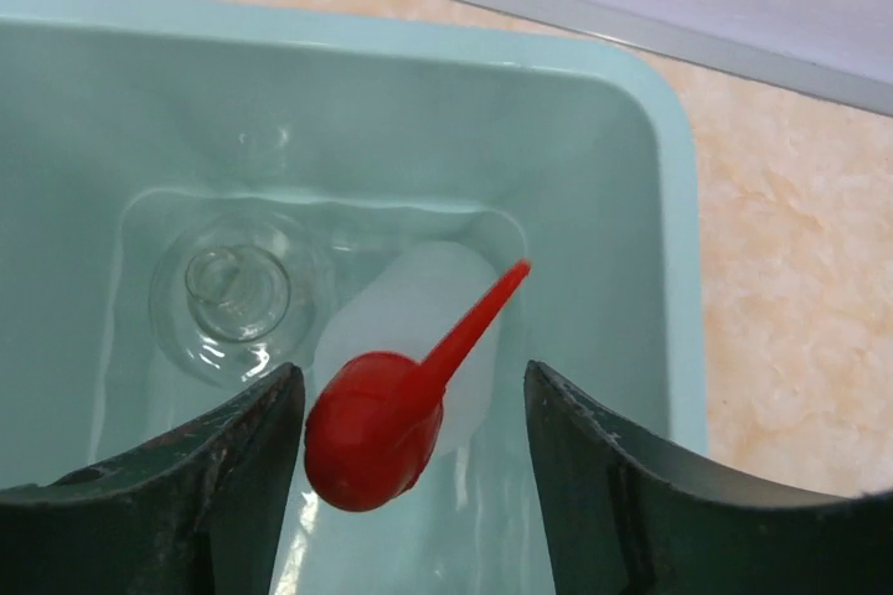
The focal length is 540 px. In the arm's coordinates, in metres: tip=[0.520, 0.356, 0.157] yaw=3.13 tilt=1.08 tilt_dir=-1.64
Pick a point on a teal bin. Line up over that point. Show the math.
Teal bin: pixel (117, 123)
Where the gripper would land: (415, 374)
Gap right in the image ≈ -0.101 m
Gap up in the image ≈ 0.087 m
Image right, in the arm's axes = (cos(yaw), sin(yaw)) = (cos(3.13), sin(3.13)) = (-1.000, 0.012)
Image up, in the arm's axes = (-sin(yaw), cos(yaw)) = (-0.012, -1.000)
Move = gap right × image right + gap up × image up = -0.101 × (-1.000, 0.012) + 0.087 × (-0.012, -1.000) = (0.100, -0.088) m
New position = tip + move = (0.520, 0.356) + (0.100, -0.088) = (0.620, 0.268) m
Length of the move = √(0.100² + (-0.088)²) = 0.133 m
Lined up before the move (within 0.02 m)? 0.133 ≥ 0.02, so no
